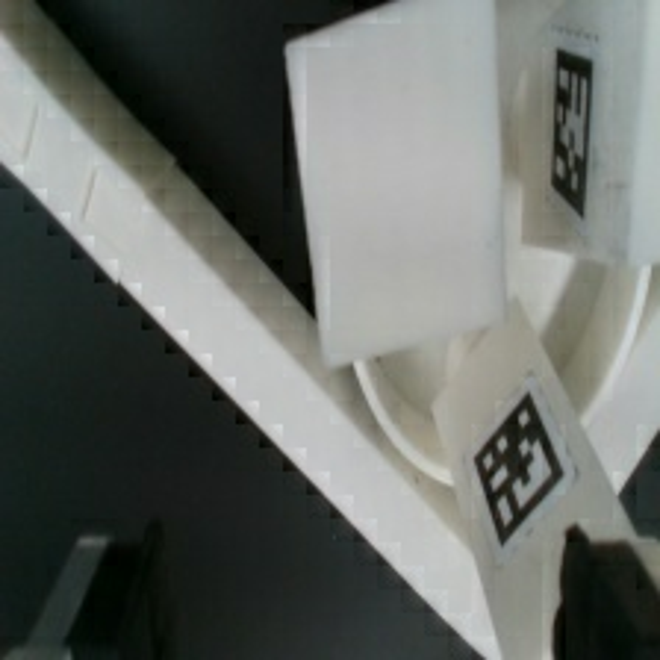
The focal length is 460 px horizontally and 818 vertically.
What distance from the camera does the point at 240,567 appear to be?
0.716 ft

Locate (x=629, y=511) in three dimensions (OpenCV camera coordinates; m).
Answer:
(0.129, 0.046, 0.205)

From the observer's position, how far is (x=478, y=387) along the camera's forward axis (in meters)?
0.153

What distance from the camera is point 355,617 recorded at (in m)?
0.223

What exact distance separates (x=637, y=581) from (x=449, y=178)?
1.84 inches

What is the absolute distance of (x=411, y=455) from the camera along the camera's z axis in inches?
6.64

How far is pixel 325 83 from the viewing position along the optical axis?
8.0 cm

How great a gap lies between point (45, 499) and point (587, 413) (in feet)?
0.743

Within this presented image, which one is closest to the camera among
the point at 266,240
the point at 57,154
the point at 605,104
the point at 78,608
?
the point at 78,608

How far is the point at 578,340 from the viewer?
17.5 cm

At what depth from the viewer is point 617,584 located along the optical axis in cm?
7.1

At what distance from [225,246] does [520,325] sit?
10.2 centimetres

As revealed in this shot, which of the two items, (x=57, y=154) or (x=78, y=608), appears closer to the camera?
(x=78, y=608)

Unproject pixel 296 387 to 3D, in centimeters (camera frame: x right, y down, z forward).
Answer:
(-1.4, 1.2, 16.2)

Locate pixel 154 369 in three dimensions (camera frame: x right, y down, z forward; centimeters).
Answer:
(-7.6, 1.1, 19.7)

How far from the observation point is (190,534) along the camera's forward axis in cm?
21.5

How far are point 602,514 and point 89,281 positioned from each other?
0.604 feet

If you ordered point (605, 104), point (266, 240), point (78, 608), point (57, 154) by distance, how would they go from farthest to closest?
point (266, 240)
point (57, 154)
point (605, 104)
point (78, 608)

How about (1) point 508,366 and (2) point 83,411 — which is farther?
(2) point 83,411

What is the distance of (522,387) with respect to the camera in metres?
0.141

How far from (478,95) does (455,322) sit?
2.4 centimetres

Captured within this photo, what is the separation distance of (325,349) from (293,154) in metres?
0.096

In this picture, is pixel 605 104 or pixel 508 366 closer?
pixel 605 104
